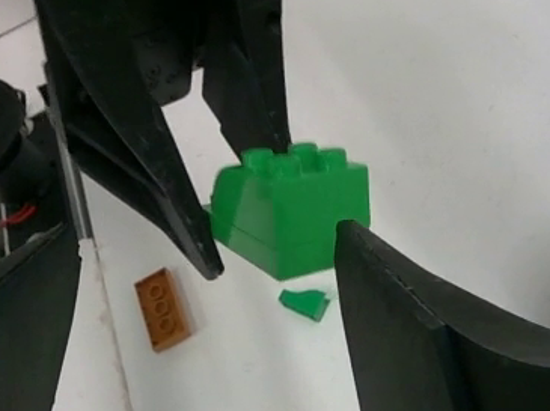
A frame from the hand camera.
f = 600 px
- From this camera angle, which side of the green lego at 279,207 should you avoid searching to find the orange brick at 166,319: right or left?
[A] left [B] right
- B
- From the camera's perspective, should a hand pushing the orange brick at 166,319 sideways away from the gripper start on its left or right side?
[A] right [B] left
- A
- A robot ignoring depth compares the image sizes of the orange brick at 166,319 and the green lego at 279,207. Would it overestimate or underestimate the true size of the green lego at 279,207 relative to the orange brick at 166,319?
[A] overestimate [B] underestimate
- A
